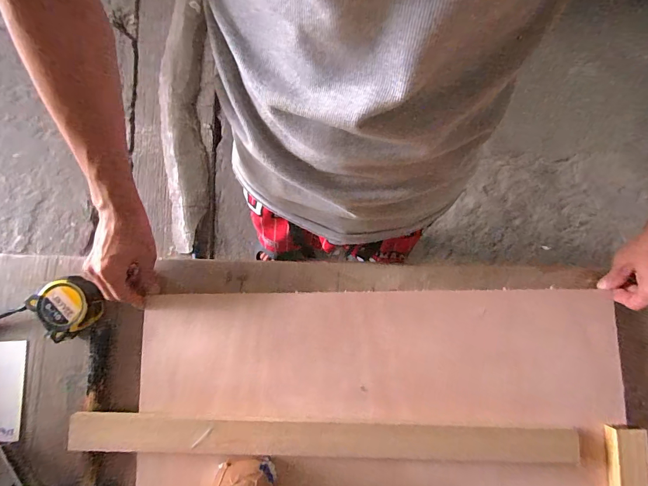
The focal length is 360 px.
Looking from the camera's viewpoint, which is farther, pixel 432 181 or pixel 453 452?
pixel 453 452

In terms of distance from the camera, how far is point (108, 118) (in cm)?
37.5

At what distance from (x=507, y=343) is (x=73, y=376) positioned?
561 mm

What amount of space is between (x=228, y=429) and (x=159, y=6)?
5.382 ft

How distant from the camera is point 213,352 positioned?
0.453m

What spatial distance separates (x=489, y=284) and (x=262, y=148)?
343mm

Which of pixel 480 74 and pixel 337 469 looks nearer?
pixel 480 74

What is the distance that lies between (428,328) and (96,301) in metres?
0.428

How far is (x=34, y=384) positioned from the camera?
1.498ft

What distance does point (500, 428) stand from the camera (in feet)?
1.417

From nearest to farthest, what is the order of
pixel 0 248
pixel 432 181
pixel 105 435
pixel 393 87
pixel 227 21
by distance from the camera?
1. pixel 393 87
2. pixel 227 21
3. pixel 432 181
4. pixel 105 435
5. pixel 0 248

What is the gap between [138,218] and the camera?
1.422 feet

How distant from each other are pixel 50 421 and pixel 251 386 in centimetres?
25.5

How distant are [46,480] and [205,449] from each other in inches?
7.73

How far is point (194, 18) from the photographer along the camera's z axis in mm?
1384

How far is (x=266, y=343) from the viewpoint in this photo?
0.454 metres

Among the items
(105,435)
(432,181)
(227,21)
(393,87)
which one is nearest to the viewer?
(393,87)

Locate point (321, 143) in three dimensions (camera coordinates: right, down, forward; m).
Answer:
(-0.002, -0.085, 0.306)

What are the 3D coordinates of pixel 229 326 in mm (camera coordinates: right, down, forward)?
(-121, 106, 457)

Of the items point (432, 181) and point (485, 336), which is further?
point (485, 336)

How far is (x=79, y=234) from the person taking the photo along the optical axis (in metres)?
1.321

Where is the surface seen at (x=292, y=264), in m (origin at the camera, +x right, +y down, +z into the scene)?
(-0.045, 0.031, 0.503)

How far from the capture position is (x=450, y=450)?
0.428 metres
